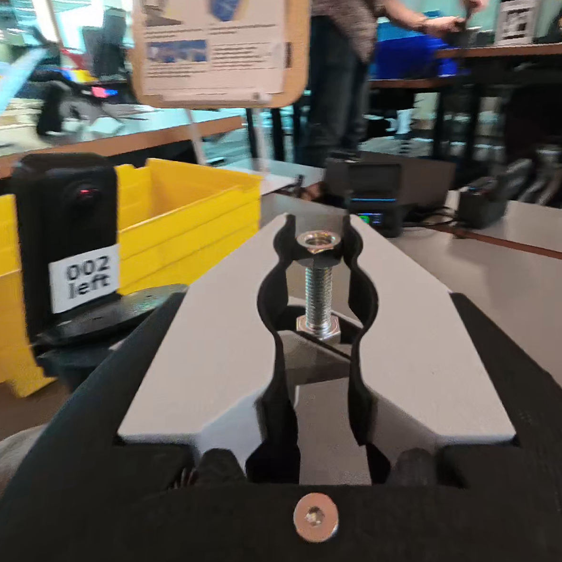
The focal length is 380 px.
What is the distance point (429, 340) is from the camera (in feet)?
0.262

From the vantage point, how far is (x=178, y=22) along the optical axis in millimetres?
658

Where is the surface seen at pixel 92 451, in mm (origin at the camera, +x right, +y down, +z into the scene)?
(-30, 27, 68)

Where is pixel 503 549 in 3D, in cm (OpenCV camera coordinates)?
(2.8, 3.3, 4.7)

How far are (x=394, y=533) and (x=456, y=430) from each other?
22mm

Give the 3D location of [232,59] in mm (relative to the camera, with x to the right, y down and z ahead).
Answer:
(-78, -385, 640)

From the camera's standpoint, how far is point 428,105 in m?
3.827

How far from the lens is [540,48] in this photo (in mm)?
1216

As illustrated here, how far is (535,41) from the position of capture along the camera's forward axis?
2.009 metres

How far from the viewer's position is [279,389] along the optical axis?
77 mm

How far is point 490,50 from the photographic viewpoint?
132.6 cm

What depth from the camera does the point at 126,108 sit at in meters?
1.167

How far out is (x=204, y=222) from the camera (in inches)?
15.23
